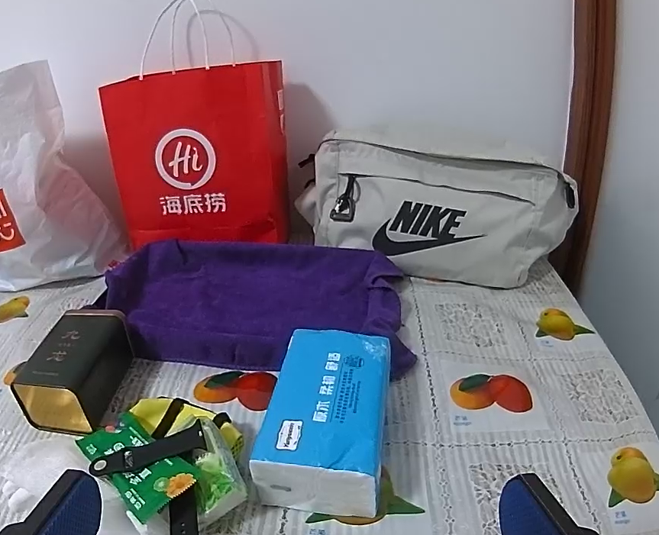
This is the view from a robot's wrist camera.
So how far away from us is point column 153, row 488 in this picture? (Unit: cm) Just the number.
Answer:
27.4
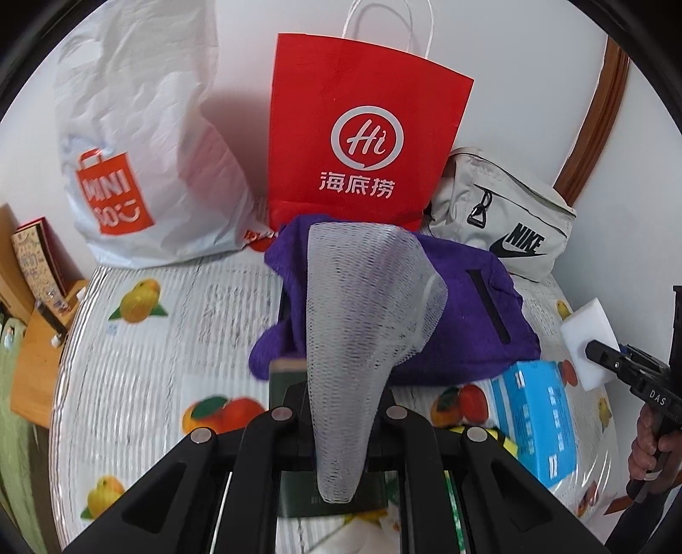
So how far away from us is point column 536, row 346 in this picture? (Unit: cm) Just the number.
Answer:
27.4
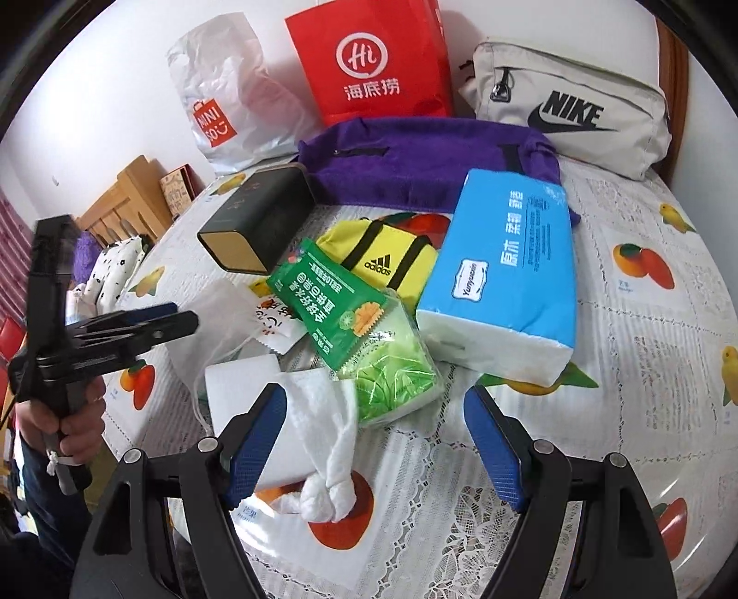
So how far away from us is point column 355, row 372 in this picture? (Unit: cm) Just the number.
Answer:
16.2
